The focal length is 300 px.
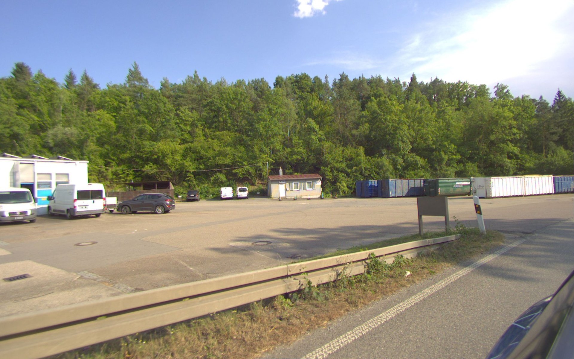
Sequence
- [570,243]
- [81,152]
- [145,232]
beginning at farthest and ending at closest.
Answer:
[81,152] → [145,232] → [570,243]

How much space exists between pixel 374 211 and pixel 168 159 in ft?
134

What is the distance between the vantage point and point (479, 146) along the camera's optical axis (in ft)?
197

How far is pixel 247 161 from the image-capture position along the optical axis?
54.6 metres

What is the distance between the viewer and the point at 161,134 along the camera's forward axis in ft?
180

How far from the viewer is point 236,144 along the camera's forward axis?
207 ft

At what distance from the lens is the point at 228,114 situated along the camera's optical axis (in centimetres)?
6163

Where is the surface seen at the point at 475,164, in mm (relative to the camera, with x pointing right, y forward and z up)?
(36977, 57187, 2070)

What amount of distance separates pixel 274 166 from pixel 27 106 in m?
54.5

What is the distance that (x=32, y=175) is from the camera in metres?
23.3

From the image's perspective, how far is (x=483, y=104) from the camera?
2311 inches

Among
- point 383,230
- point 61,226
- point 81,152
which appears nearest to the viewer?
point 383,230

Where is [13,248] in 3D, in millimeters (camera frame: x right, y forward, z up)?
(-10036, 11061, -2595)

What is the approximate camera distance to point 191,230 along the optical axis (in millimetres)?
14140

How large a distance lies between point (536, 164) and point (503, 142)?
640 cm

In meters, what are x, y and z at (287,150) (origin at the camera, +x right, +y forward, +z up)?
(0.76, 56.70, 4.77)

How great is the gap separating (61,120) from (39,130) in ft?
42.3

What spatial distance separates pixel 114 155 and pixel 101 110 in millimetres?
16621

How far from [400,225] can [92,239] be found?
13.5 m

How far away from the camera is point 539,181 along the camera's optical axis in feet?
129

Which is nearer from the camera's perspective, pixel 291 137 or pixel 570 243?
pixel 570 243

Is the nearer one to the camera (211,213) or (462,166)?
(211,213)

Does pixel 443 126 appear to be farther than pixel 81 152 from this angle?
Yes
